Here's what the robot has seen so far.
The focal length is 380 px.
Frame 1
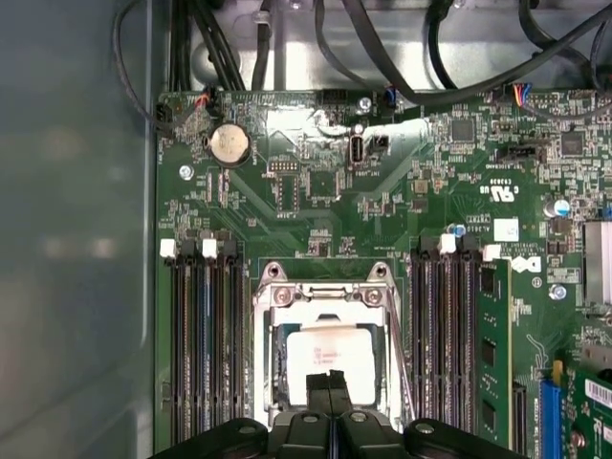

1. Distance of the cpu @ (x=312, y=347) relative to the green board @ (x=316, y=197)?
approx 0.077 meters
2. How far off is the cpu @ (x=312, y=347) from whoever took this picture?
The cpu @ (x=312, y=347) sits about 0.190 meters away.
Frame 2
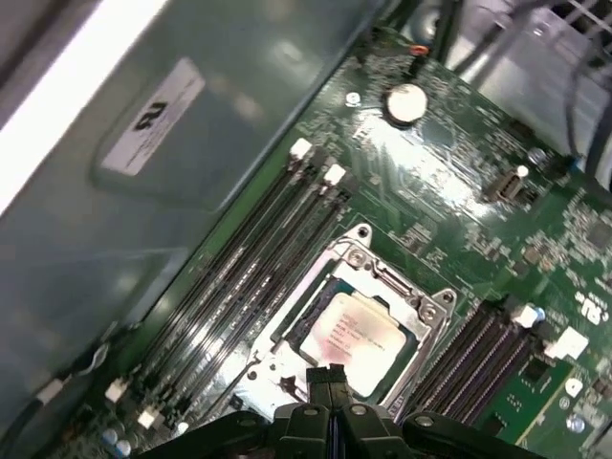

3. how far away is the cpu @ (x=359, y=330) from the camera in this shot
It's 0.189 meters away.
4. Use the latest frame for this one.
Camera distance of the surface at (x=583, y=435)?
Close to 0.195 meters.
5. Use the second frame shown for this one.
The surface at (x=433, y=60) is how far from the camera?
About 0.199 meters.
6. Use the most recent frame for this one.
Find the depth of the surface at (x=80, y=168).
Estimated at 0.074 meters.
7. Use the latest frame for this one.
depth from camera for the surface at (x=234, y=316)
Roughly 0.196 meters.
